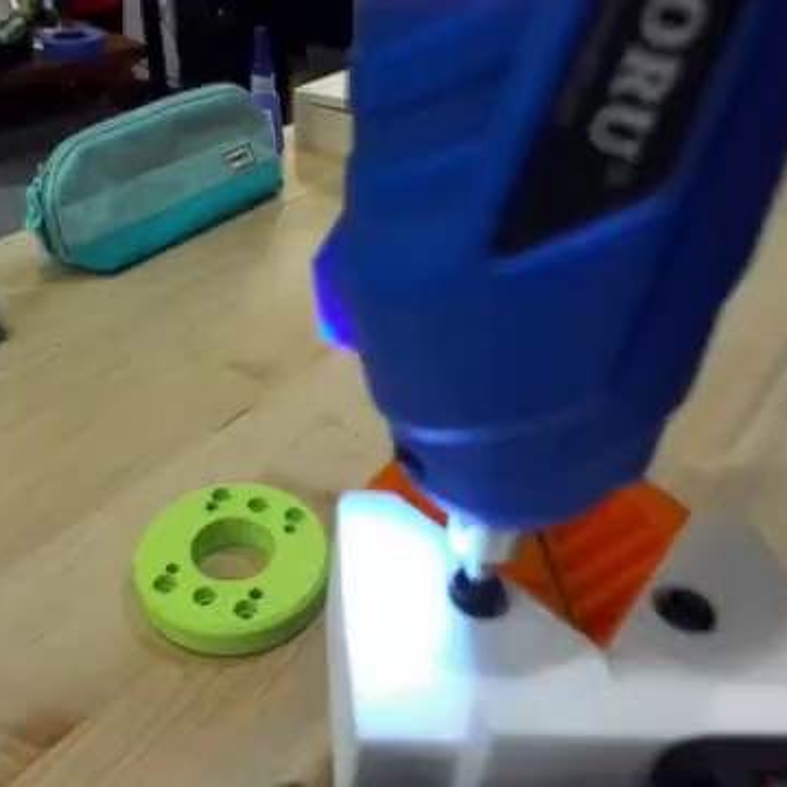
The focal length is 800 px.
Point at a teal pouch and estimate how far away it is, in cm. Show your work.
Pixel: (171, 165)
Endpoints: (120, 117), (180, 238)
Apparent span = √((180 - 120)² + (238 - 117)²) = 135 px
Physical span ≈ 10.0 cm
Depth = focal length · physical span / apparent span = 800 · 10.0 / 135 = 59.3 cm
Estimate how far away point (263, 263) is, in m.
0.62
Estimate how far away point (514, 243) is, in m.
0.09
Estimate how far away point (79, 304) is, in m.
0.57
